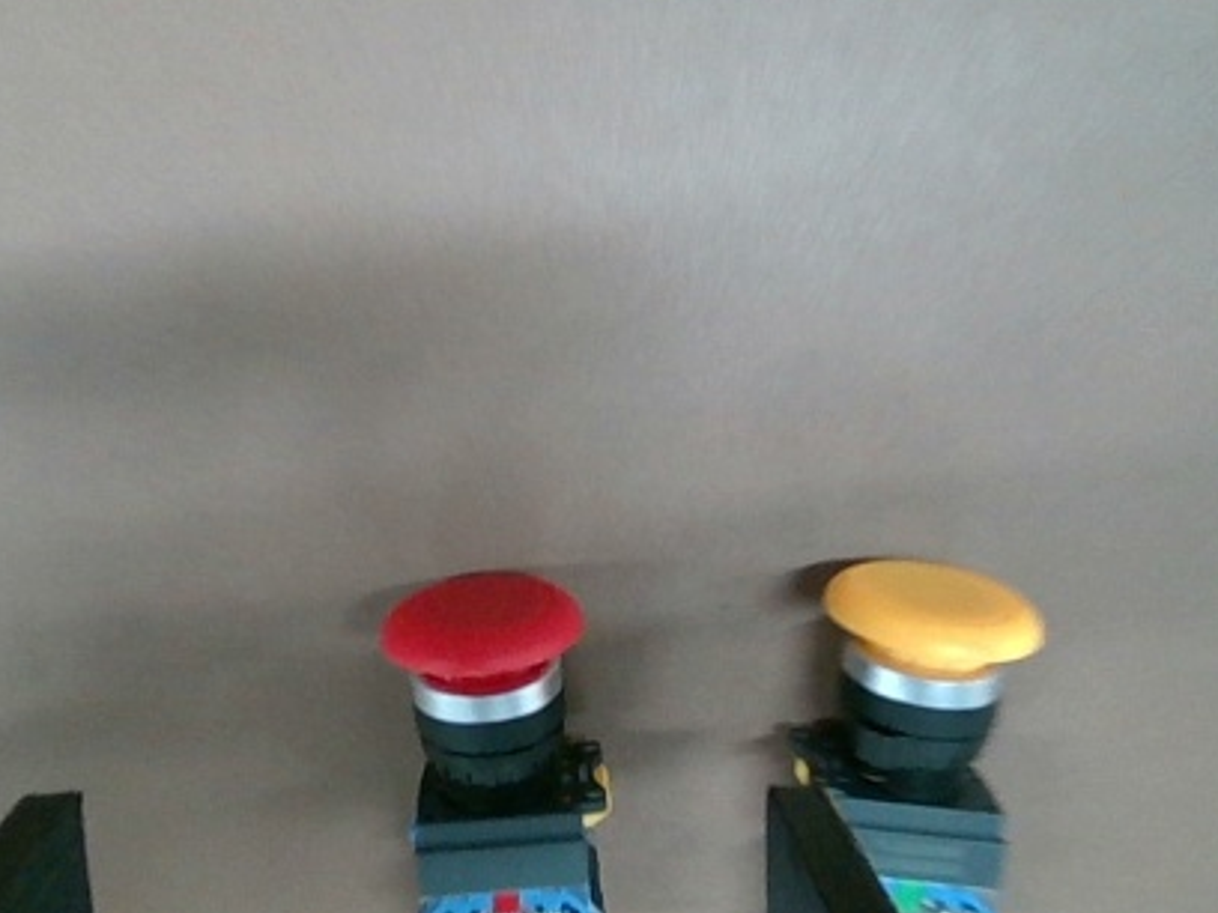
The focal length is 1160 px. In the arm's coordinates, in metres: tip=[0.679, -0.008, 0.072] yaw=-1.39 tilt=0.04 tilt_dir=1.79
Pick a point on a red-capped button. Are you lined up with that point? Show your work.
Red-capped button: at (467, 631)
Spot straight below the gripper: (451, 688)
Gap right in the image ≈ 0.003 m
Gap up in the image ≈ 0.010 m
Image right, in the arm's axes = (cos(yaw), sin(yaw)) = (cos(-1.39), sin(-1.39)) = (0.180, -0.984)
Image up, in the arm's axes = (-sin(yaw), cos(yaw)) = (0.984, 0.180)
Move = gap right × image right + gap up × image up = 0.003 × (0.180, -0.984) + 0.010 × (0.984, 0.180) = (0.010, -0.001) m
Target = tip + move = (0.679, -0.008) + (0.010, -0.001) = (0.689, -0.009) m
Length of the move = √(0.010² + (-0.001)²) = 0.010 m
Lined up (within 0.02 m)? 0.010 < 0.02, so yes
